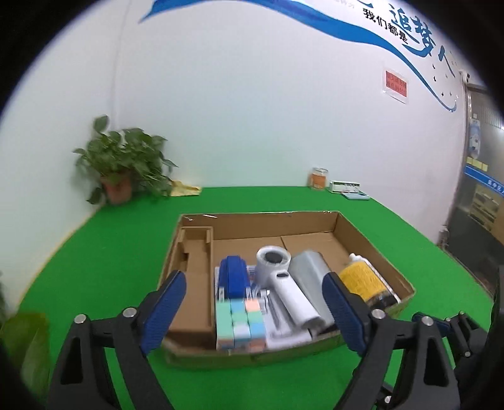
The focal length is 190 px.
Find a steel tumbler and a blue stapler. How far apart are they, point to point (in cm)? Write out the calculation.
Steel tumbler: pixel (310, 278), depth ~ 27.2 cm
Blue stapler: pixel (235, 278), depth ~ 28.5 cm
Offset in the image plane ~ 11.4 cm
Depth offset = 28.5 - 27.2 = 1.3 cm
Total distance = sqrt(offset in the image plane**2 + depth offset**2) = sqrt(11.4**2 + 1.3**2) = 11.5 cm
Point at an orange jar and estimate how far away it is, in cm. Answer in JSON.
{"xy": [319, 178], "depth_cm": 87.8}
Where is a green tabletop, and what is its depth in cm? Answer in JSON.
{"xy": [110, 252], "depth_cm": 39.6}
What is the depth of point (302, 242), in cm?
48.3
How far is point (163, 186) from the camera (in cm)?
73.2
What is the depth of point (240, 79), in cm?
66.2
